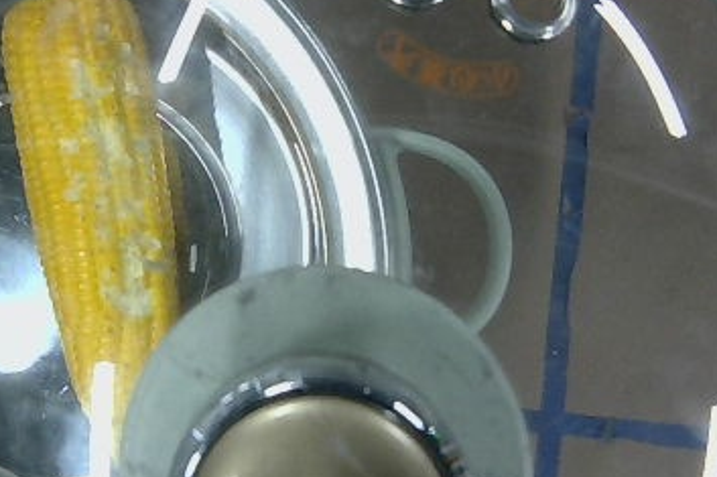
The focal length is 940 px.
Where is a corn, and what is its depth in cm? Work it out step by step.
Position in the image: (76, 65)
Edge pixels: (33, 220), (168, 194)
Size in pixels = sqrt((168 - 33)^2 + (220 - 194)^2) = 137 px
True size ≈ 4.2 cm
Distance from the camera = focal length * true size / size in pixels = 940 * 4.2 / 137 = 28.8 cm
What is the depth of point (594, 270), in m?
0.399
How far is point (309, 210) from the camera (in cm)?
28.2
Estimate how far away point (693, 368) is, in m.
0.396
